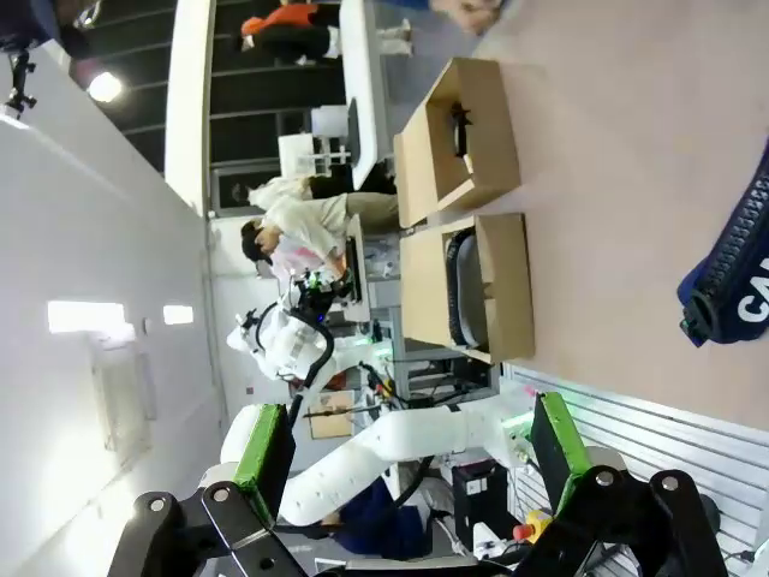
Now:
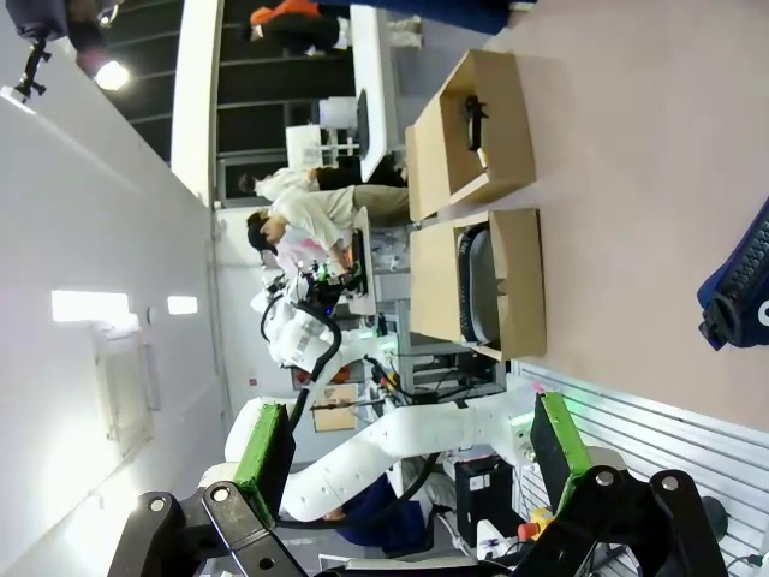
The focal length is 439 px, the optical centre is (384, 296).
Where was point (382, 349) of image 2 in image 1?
[377, 355]
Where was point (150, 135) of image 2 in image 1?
[144, 146]
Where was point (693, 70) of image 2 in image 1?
[671, 71]
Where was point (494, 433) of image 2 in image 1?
[487, 436]
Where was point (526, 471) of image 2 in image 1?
[520, 473]
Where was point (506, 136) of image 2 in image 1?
[491, 142]
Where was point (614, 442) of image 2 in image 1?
[606, 443]
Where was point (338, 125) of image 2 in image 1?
[330, 134]
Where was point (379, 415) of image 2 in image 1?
[374, 420]
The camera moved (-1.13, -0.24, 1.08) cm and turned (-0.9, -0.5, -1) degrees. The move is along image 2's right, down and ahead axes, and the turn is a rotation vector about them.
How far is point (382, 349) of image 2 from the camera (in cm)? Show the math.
In image 1: (377, 355)
Lens distortion: small
Corrected for the turn = (377, 355) rotated by (0.9, 0.5, 1) degrees = (380, 348)
Shift in x = 380 - 382 = -2 px, too small to triangulate
Depth by eye ≈ 243.7 cm
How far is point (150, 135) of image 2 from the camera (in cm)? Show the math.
In image 1: (144, 146)
Lens distortion: too large to triangulate
Depth by eye ≈ 552.8 cm
